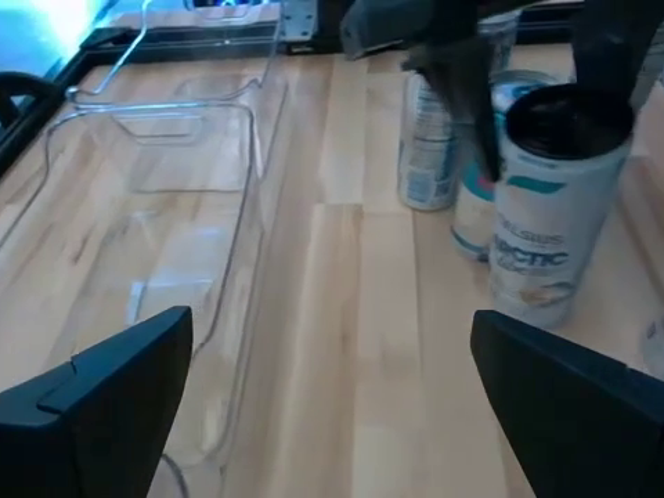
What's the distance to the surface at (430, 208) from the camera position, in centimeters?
40.3 centimeters.
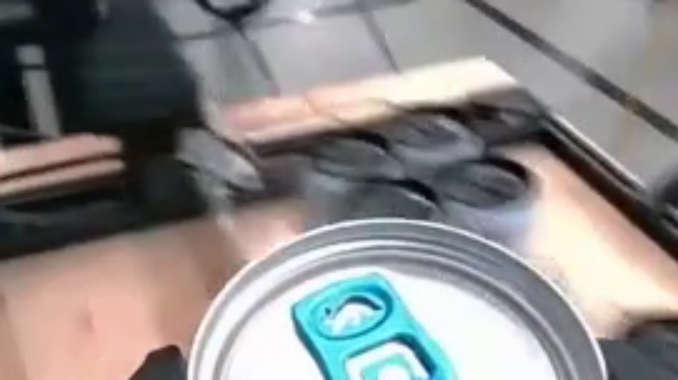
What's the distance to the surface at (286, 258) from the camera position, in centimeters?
10.4 centimeters.
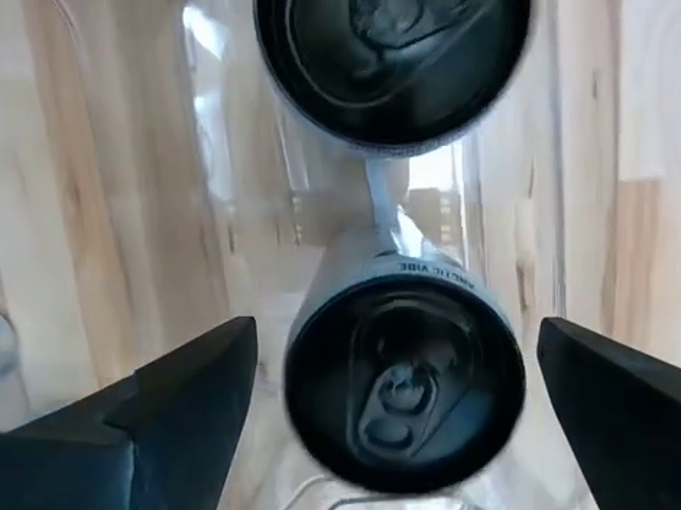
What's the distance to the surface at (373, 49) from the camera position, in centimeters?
8.8 centimeters.
